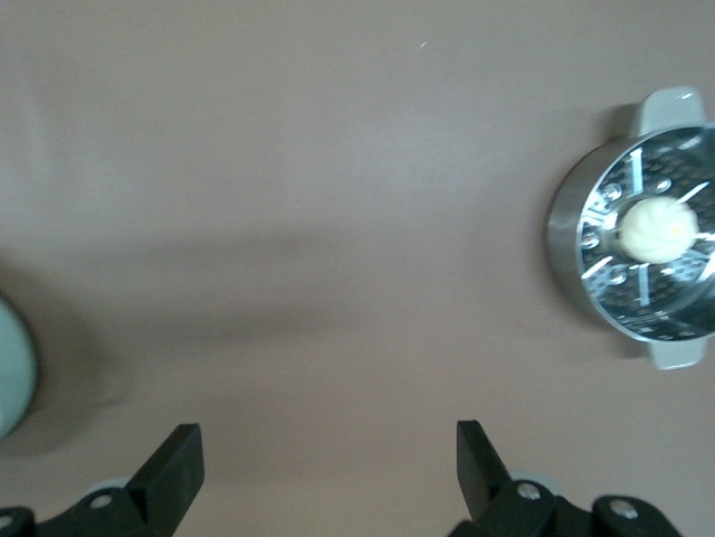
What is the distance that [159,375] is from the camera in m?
0.549

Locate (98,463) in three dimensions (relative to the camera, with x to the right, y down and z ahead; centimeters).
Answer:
(-34.8, 25.7, 56.9)

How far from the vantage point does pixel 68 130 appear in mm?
493

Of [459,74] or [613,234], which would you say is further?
[613,234]

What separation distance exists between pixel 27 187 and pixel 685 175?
778 mm

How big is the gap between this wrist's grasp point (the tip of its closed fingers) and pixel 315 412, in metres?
0.421

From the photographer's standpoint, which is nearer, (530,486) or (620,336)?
(530,486)

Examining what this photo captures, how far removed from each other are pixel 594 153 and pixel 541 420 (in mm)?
343

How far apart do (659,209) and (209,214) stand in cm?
51.9

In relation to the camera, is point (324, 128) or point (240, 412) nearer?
point (324, 128)

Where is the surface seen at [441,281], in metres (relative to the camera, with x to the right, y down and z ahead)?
(0.101, 0.014, 0.536)

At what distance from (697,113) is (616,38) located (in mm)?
124

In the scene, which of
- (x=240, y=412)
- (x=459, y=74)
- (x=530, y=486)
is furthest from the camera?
(x=240, y=412)

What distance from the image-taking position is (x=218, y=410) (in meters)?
0.560

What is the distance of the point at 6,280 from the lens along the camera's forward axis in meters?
0.523

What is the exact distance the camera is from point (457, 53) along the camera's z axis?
486mm

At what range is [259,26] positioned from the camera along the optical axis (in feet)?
1.564

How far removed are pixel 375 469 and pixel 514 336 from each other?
255mm

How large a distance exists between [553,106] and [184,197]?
1.456 feet

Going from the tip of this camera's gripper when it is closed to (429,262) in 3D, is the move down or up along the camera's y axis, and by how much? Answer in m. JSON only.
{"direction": "up", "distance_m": 0.069}

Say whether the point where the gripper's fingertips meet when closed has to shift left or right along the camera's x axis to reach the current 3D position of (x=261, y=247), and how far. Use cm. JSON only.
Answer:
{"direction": "left", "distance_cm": 10.8}

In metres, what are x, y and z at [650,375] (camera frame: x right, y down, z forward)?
(0.382, 0.138, 0.564)

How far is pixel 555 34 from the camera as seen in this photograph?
19.05 inches

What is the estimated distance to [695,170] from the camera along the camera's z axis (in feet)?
1.656

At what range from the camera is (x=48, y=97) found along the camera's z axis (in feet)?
1.596

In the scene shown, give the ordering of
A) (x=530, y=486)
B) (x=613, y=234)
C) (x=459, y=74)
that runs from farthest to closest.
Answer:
(x=613, y=234)
(x=459, y=74)
(x=530, y=486)

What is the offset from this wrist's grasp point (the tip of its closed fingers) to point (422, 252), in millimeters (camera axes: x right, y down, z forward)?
(87, -82, 366)
